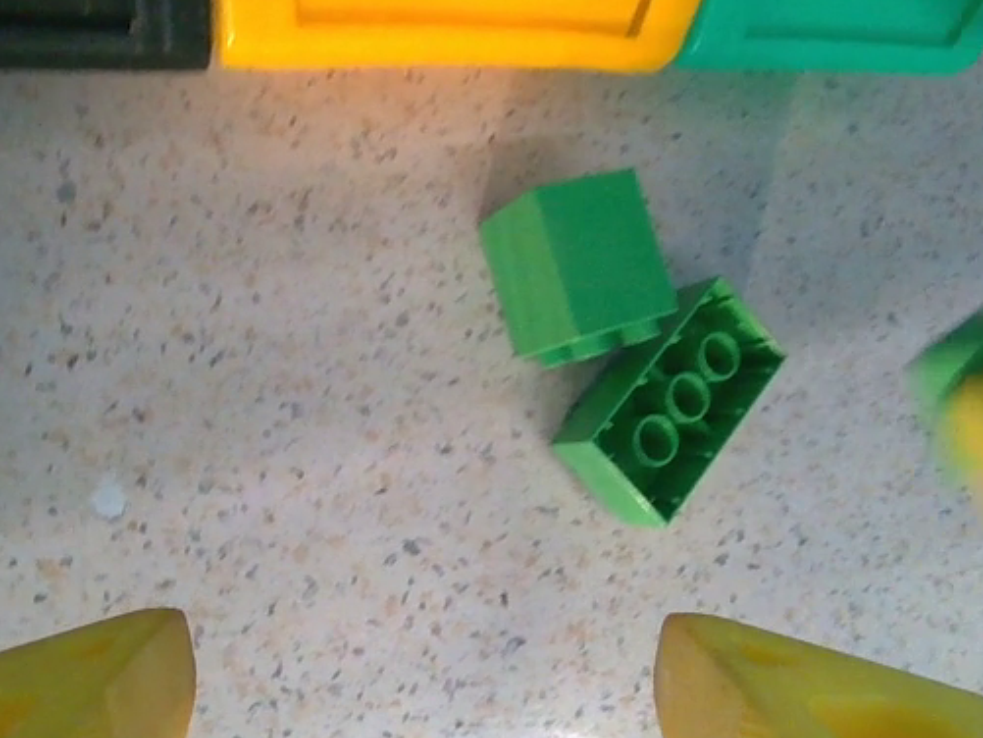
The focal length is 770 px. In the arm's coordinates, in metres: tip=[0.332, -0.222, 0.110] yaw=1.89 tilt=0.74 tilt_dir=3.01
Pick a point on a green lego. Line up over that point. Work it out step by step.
Green lego: pixel (644, 432)
Where the gripper would land: (274, 584)
Error right in the picture ~ 0.093 m
Error up in the picture ~ 0.038 m
Picture right, in the arm's axes = (cos(yaw), sin(yaw)) = (cos(1.89), sin(1.89)) = (-0.314, 0.949)
Picture up, in the arm's axes = (-sin(yaw), cos(yaw)) = (-0.949, -0.314)
Move = error right * picture right + error up * picture up = 0.093 * (-0.314, 0.949) + 0.038 * (-0.949, -0.314) = (-0.065, 0.076) m
Goal = tip + move = (0.332, -0.222) + (-0.065, 0.076) = (0.267, -0.146) m
Distance to move = sqrt((-0.065)**2 + 0.076**2) = 0.100 m
Lined up before moving (within 0.02 m)? 0.100 >= 0.02, so no
